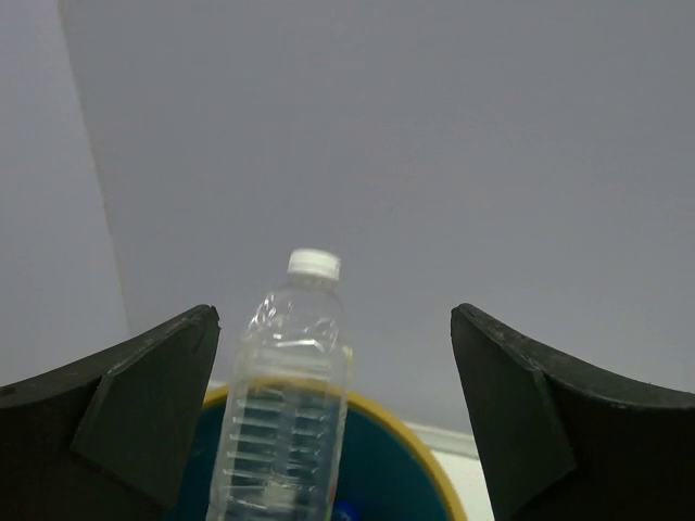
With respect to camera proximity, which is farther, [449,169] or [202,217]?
[202,217]

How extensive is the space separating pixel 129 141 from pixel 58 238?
13.0cm

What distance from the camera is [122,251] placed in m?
0.549

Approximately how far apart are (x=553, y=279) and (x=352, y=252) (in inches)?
9.07

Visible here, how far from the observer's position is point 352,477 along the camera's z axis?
0.362 metres

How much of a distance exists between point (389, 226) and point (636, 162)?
0.804ft

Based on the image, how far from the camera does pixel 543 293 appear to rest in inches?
19.31

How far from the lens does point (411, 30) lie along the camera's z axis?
0.365 metres

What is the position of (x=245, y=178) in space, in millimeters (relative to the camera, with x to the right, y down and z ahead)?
(-115, -96, 465)

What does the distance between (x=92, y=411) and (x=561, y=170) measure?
1.424ft

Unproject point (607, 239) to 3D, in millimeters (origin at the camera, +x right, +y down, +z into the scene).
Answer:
(270, -29, 442)

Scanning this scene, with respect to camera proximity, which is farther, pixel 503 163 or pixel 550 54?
pixel 503 163

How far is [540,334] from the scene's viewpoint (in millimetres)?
524

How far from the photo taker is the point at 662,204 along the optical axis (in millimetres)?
413

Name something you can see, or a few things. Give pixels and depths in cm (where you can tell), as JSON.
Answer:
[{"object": "clear bottle", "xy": [285, 407]}, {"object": "bin", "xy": [375, 480], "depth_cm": 34.5}]

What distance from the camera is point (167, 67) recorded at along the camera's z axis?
1.346 feet

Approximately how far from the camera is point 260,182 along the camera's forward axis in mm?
465

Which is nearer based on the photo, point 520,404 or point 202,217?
point 520,404
